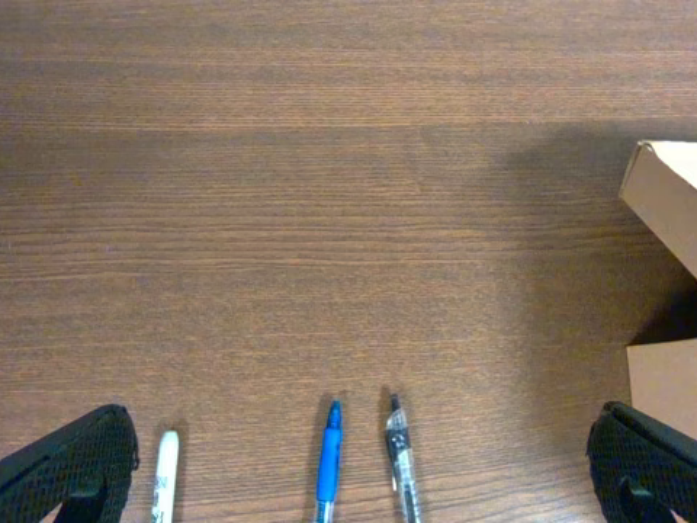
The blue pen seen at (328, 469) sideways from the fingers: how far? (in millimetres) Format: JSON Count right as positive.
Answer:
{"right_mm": -25}
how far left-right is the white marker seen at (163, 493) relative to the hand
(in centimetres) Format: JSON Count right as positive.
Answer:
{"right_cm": -12.1}
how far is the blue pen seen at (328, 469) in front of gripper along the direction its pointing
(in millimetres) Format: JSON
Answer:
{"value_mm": 126}
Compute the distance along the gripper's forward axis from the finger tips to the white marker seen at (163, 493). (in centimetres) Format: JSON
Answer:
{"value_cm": 11.5}
